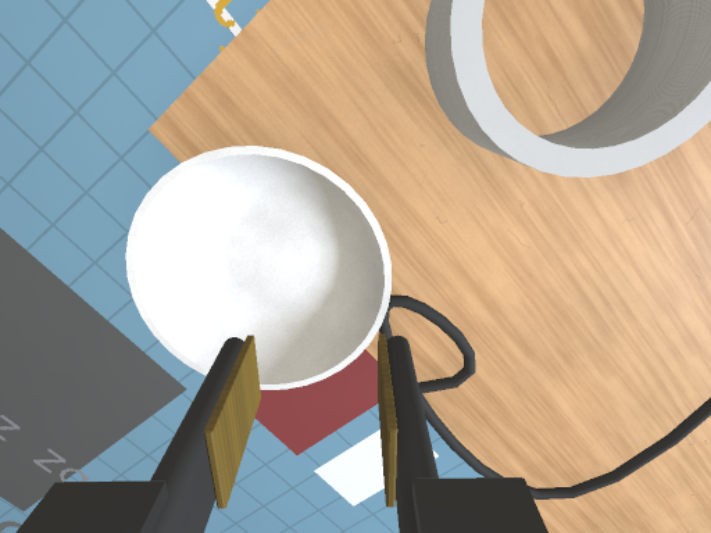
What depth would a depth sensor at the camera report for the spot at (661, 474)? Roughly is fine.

About 25 centimeters.

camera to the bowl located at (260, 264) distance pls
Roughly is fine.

About 20 centimeters.

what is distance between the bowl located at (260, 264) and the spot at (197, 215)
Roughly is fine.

About 3 centimeters.

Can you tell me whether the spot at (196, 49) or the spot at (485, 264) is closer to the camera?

The spot at (196, 49).

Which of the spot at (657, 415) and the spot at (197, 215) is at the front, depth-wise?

The spot at (197, 215).

